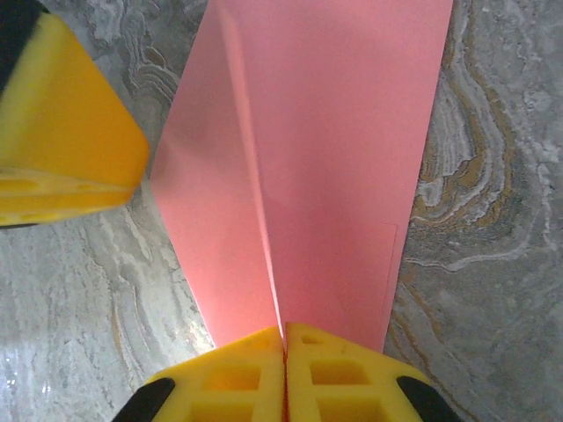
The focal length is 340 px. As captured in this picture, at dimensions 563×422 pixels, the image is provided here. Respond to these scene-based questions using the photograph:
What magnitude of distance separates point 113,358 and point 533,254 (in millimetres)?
139

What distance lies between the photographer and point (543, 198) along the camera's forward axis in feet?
0.295

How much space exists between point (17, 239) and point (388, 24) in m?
0.180

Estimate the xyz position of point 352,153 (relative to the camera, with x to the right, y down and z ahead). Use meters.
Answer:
(0.022, -0.018, 0.109)

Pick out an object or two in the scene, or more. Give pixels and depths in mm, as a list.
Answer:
- pink paper (318, 158): 113 mm

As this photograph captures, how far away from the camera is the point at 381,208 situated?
10.3cm

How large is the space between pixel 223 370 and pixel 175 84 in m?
0.117

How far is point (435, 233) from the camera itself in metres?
0.097

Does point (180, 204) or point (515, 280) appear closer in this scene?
point (515, 280)

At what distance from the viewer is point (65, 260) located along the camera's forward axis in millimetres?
143

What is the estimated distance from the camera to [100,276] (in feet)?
0.443

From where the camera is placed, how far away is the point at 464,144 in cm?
9.9

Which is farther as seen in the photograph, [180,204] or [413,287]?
[180,204]

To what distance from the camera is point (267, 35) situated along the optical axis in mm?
130

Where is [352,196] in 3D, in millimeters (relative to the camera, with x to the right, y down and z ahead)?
(22, -5, 107)

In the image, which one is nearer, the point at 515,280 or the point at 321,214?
the point at 515,280

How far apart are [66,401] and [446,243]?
14.6 centimetres

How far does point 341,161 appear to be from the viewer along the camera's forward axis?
0.362ft
